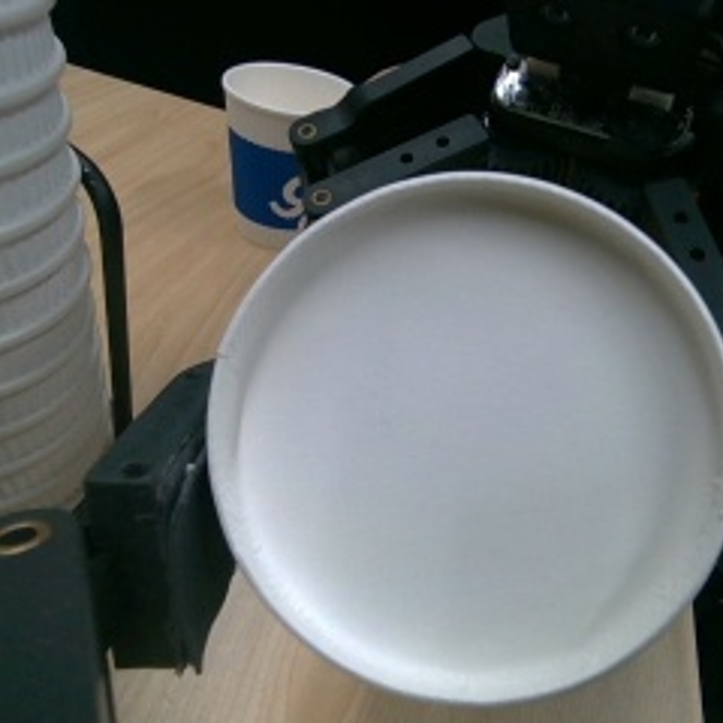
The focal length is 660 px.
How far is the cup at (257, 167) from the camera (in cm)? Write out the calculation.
Real span ~ 10.6 cm
Endpoints: (238, 227), (292, 64)
Apparent span = sqrt((292 - 238)**2 + (227 - 64)**2) = 172 px
Depth = focal length * real span / apparent span = 660 * 10.6 / 172 = 40.7 cm
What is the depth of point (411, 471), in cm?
7.9
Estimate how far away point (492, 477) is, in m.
0.08
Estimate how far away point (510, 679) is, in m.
0.07
